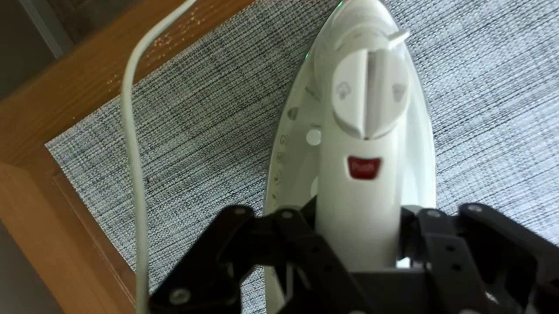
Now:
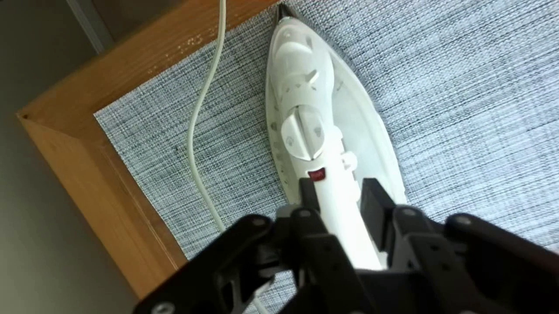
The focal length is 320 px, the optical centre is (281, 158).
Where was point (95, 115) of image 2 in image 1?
[47, 145]
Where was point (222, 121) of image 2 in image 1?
[203, 144]
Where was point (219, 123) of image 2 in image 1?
[198, 146]
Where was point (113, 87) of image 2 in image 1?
[68, 110]
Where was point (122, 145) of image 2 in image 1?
[81, 180]
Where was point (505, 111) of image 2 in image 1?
[551, 110]
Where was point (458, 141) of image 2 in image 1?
[496, 150]
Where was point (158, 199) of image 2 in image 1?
[127, 245]
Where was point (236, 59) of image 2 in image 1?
[216, 67]
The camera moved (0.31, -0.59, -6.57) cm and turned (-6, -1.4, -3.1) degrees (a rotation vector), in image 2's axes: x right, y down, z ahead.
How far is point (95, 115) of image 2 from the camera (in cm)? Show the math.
In image 1: (47, 145)
Lens distortion: small
With the camera's turn undone = (47, 145) rotated by (6, 1.4, 3.1) degrees = (58, 99)
Parallax in x = 58 - 95 = -37 px
Pixels from centre = 58 - 281 = -223 px
Depth = (focal length * move right - pixels from centre * move ahead) / parallax = (320 * 0.31 - (-223) * (-6.57)) / (-37) = (99.2 - 1465.11) / (-37) = -1365.91 / (-37) = 36.9 cm
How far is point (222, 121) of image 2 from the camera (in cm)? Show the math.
In image 1: (203, 144)
Lens distortion: small
With the camera's turn undone = (203, 144) rotated by (6, 1.4, 3.1) degrees = (212, 106)
Parallax in y = 106 - 121 = -15 px
Pixels from centre = 106 - 158 = -52 px
Depth = (focal length * move down - pixels from centre * move ahead) / parallax = (320 * (-0.59) - (-52) * (-6.57)) / (-15) = (-188.8 - 341.64) / (-15) = -530.44 / (-15) = 35.4 cm
